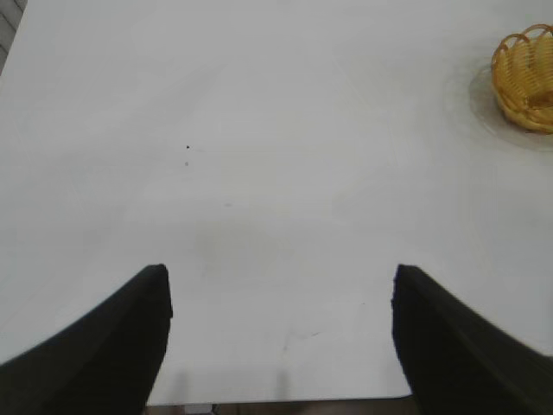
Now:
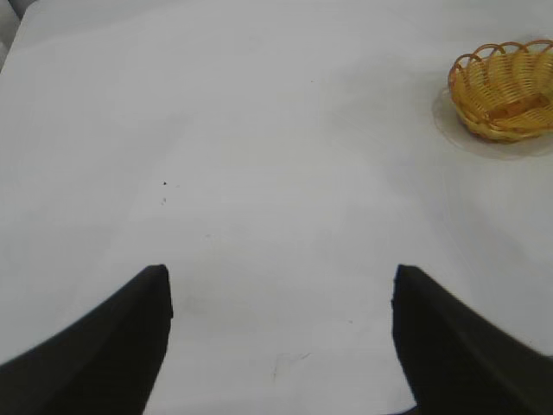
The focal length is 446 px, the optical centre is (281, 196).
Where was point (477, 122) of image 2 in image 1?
[515, 110]
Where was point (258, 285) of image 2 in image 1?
[272, 261]
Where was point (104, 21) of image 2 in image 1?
out of view
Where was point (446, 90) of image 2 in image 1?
[486, 69]
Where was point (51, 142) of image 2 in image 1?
[73, 90]
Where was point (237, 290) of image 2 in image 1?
[251, 263]
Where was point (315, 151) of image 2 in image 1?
[341, 125]
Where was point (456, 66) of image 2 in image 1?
[502, 46]
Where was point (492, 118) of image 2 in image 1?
[531, 106]
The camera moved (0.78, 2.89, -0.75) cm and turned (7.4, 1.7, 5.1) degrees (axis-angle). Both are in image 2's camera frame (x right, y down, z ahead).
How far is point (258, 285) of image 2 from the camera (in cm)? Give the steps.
Same point in image 1: (272, 261)
Lens distortion: small
With the camera's turn undone = (272, 261) rotated by (-7.4, -1.7, -5.1) degrees = (267, 322)
Shift in y = 322 − 285 = 37 px
Pixels from centre = 322 − 196 = 126 px
Depth = (focal length × move down − pixels from centre × move ahead) / shift = (446 × 2.89 − 126 × (-0.75)) / 37 = (1288.94 − (-94.5)) / 37 = 1383.44 / 37 = 37.4 cm
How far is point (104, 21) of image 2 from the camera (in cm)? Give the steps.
Same point in image 1: out of view, so can't triangulate
Estimated depth ≈ 60.8 cm
